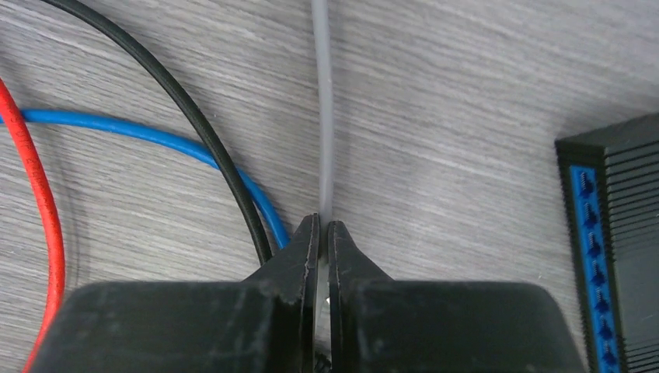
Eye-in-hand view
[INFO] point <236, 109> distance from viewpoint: 0.150 metres
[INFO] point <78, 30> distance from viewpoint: 0.141 metres
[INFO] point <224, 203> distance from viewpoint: 0.158 metres
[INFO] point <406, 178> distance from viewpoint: 0.158 metres
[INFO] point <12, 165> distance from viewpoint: 0.152 metres
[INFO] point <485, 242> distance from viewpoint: 0.166 metres
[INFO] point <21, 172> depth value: 0.152 metres
